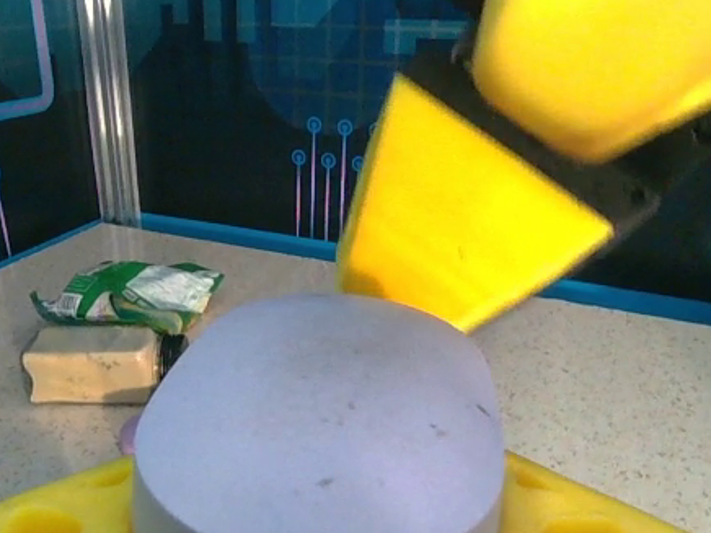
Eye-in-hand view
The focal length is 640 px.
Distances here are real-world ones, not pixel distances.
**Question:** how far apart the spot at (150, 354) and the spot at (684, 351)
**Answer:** 41.8 centimeters.

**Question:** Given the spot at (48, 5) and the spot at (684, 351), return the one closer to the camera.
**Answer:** The spot at (684, 351).

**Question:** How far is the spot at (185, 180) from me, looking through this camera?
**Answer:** 79.5 centimeters.

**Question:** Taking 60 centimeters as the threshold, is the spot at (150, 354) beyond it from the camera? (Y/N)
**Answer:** N.

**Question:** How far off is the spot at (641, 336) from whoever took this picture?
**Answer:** 55.3 centimeters.

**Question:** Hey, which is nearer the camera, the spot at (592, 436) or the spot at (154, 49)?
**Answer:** The spot at (592, 436).

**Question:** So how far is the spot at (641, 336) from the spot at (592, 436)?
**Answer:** 16.6 centimeters.

